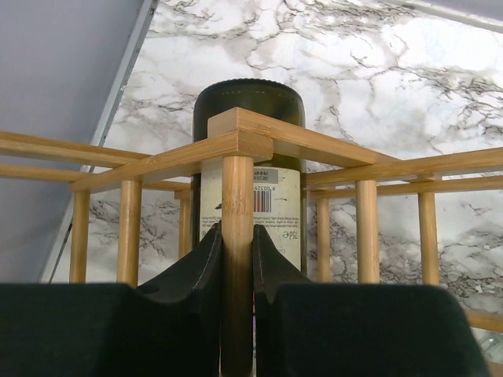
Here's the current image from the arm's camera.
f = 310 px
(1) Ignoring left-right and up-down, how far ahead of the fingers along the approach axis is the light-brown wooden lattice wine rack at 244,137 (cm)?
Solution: 1.5 cm
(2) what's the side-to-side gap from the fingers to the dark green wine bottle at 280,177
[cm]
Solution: Right 2.1 cm
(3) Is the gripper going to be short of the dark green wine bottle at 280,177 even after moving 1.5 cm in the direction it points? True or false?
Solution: True
